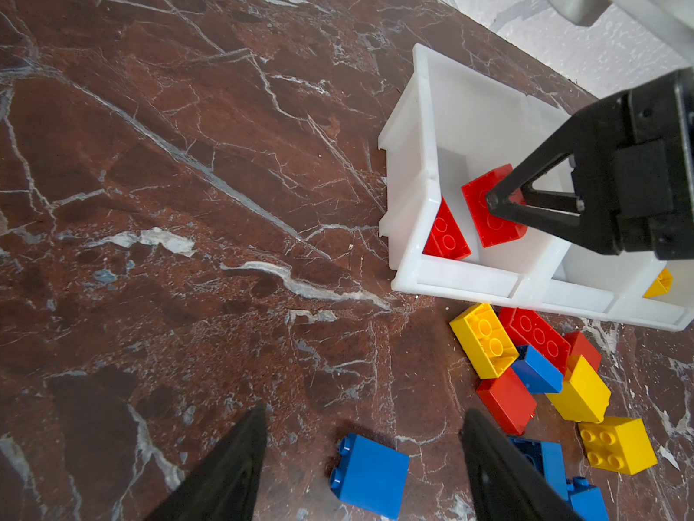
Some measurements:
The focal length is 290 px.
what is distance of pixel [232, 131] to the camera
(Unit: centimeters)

24.2 centimeters

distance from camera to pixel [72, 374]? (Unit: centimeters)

16.1 centimeters

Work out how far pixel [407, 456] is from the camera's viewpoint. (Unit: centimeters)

19.9 centimeters

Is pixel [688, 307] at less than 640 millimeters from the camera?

yes

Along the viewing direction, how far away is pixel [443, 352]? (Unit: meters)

0.235 meters

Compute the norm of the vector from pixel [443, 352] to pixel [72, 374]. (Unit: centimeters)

23.4 centimeters

